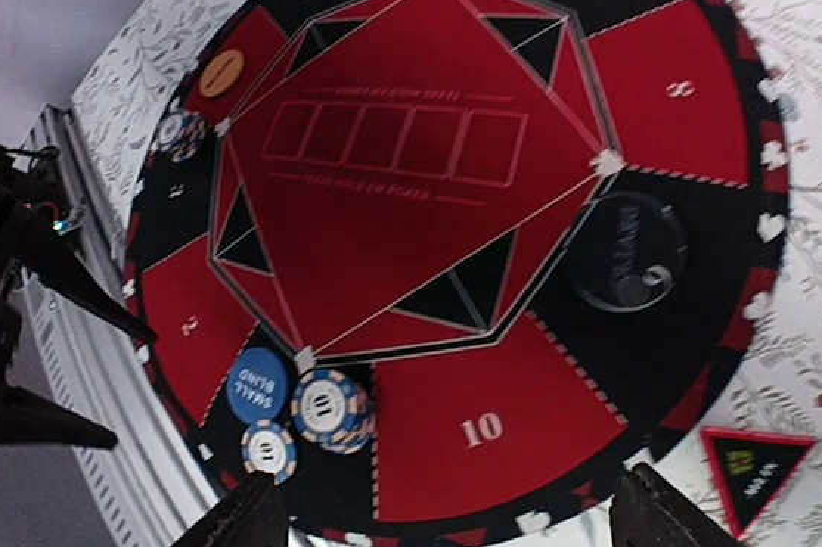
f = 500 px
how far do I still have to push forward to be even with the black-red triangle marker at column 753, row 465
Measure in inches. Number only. 2.4
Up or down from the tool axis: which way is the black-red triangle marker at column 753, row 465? down
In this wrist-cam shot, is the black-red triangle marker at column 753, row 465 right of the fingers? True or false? true
